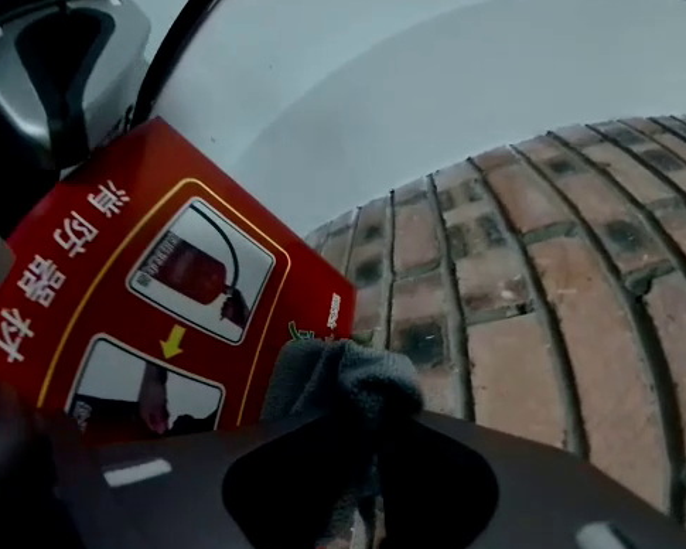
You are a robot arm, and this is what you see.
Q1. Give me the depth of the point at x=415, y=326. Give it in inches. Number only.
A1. 6.1

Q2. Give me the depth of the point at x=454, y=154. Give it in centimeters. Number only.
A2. 25.5

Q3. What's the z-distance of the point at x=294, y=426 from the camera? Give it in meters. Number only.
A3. 0.072

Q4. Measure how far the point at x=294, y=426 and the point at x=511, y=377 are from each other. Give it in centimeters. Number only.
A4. 11.8

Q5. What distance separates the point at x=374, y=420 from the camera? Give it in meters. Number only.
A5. 0.083

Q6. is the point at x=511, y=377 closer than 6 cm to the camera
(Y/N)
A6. N

